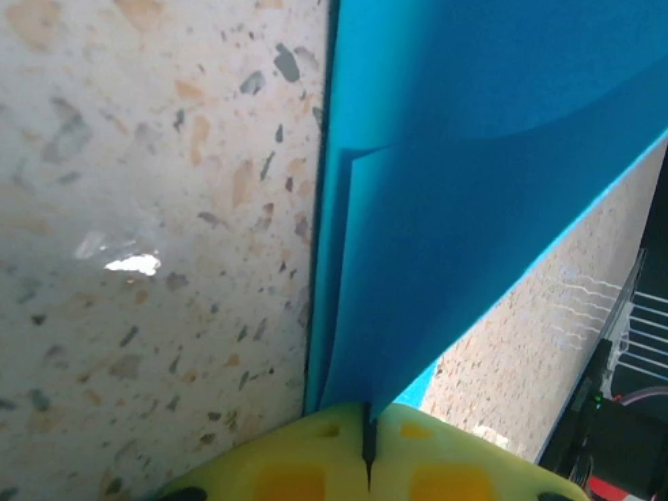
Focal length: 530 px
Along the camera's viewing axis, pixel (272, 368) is eight centimetres out.
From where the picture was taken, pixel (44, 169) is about four centimetres away.
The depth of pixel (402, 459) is seven centimetres.
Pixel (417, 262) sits eight centimetres from the camera.
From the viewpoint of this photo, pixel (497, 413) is twenty-one centimetres away.
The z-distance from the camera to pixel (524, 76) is seven centimetres.
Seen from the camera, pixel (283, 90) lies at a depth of six centimetres.
